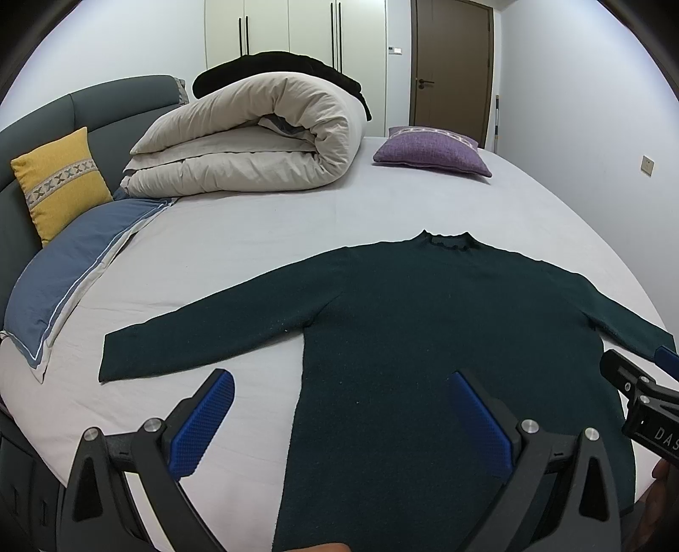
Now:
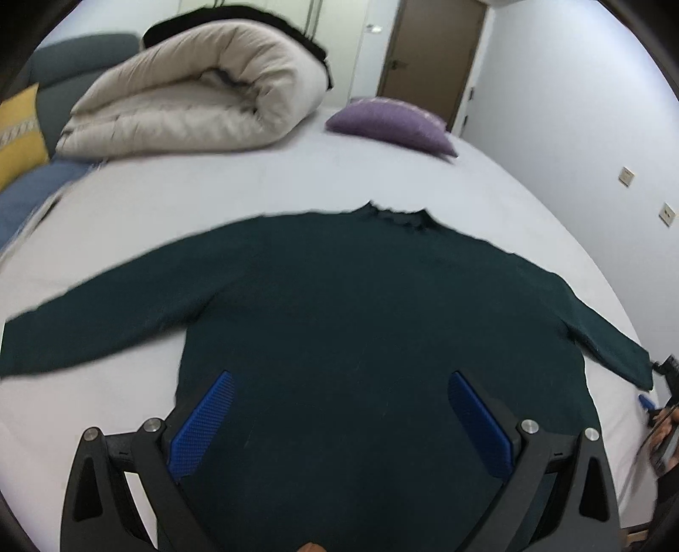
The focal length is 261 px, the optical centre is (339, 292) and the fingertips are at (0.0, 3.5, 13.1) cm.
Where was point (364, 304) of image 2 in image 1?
[429, 308]
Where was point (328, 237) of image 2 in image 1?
[397, 261]
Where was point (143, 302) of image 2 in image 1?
[262, 316]
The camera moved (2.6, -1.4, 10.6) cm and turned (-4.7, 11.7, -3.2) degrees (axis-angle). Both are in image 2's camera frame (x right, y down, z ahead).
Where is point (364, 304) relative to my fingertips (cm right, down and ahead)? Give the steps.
In image 1: (429, 308)
Lens distortion: small
With the camera's turn undone = (429, 308) rotated by (4.7, -11.7, 3.2) degrees = (372, 290)
Shift in y = 290 - 304 = -14 px
Pixels from centre = 290 - 292 = -2 px
Depth = (focal length · move down - pixels from centre · move ahead) / shift = (261 · (-1.4) - (-2) · 10.6) / (-14) = (-365.4 - (-21.2)) / (-14) = -344.2 / (-14) = 24.6 cm
Right of the camera = (x - centre x) · depth / focal length = (364 - 339) · 24.6 / 261 = 2.4 cm
Down from the camera = (y - centre y) · depth / focal length = (304 - 292) · 24.6 / 261 = 1.1 cm
Offset = (right, down, depth) - fingertips = (2.4, 1.1, 24.6) - (0.0, 3.5, 13.1) = (2.4, -2.4, 11.5) cm
Would the fingertips close on that exact spot? no
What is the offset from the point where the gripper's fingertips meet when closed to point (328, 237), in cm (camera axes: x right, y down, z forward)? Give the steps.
In image 1: (397, 261)
Lens distortion: too large to triangulate
Estimated depth ≈ 31.6 cm
Right of the camera ≈ -1.4 cm
Down from the camera ≈ -6.8 cm
Offset = (right, down, depth) - fingertips = (-1.4, -6.8, 31.6) - (0.0, 3.5, 13.1) = (-1.4, -10.3, 18.5) cm
Would the fingertips close on that exact spot? no
